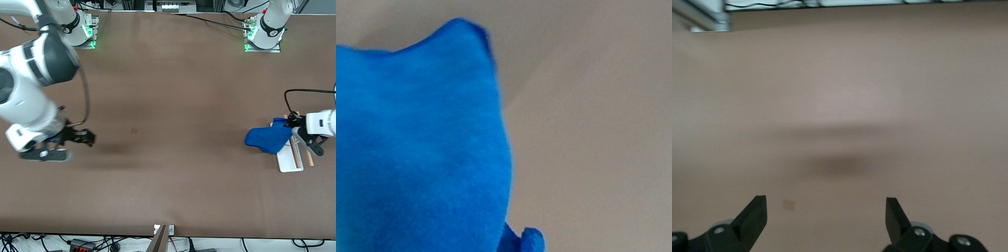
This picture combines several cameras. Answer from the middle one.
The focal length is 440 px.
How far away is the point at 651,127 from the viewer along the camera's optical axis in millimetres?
425

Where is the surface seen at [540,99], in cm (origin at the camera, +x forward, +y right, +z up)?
(37.5, 3.0, 2.3)

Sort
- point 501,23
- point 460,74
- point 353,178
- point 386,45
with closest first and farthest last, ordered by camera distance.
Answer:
point 353,178, point 460,74, point 386,45, point 501,23

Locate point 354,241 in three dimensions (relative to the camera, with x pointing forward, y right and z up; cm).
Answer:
(12.3, -4.1, -3.2)

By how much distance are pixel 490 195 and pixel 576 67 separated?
0.269 metres

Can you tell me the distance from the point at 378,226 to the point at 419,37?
0.745 ft

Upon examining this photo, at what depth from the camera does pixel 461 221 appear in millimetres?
123

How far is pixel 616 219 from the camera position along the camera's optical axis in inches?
17.04

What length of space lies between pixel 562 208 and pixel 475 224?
293 millimetres

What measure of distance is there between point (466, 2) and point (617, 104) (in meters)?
0.169

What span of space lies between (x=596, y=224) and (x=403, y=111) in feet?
0.960

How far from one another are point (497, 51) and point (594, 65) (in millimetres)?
92

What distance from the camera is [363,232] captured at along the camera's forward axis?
0.404 feet

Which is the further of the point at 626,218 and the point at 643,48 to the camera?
the point at 626,218

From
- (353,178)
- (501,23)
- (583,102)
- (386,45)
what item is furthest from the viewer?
(583,102)

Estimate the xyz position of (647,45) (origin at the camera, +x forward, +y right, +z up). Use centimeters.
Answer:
(40.3, 13.2, 7.4)

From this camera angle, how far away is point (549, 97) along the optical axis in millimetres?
379

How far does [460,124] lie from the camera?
0.162 meters

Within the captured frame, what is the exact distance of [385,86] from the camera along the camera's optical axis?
21.1 centimetres

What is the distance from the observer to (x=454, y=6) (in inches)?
13.05

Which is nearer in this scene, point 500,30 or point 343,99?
point 343,99

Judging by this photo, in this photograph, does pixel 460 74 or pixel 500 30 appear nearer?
pixel 460 74

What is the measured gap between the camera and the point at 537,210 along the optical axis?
1.306ft
